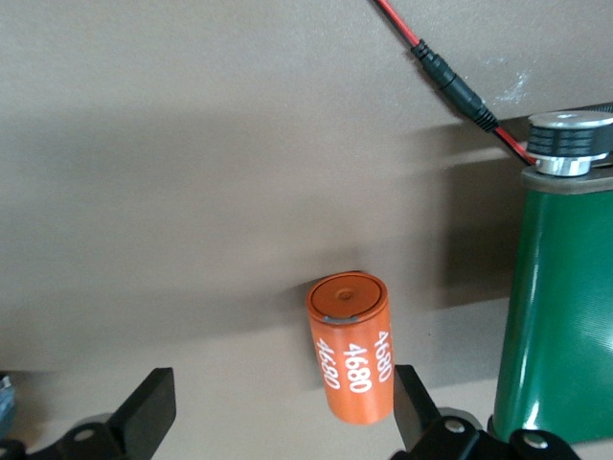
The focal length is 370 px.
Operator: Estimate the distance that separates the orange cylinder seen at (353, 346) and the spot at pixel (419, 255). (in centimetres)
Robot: 7.1 centimetres
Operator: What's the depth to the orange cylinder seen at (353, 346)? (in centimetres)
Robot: 19.3 centimetres
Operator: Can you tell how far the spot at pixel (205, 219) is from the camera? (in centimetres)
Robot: 19.9 centimetres
